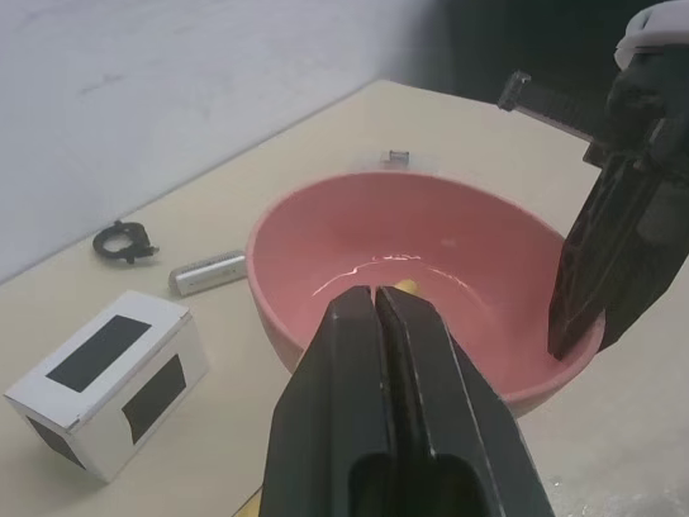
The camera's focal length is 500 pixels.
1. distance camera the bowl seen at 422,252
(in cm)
25.8 cm
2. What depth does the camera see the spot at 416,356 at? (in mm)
69 mm
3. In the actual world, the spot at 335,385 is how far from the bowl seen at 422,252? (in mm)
199 mm
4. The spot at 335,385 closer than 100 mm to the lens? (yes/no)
yes
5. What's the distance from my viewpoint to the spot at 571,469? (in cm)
31.1 cm
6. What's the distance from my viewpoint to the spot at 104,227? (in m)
0.559 m
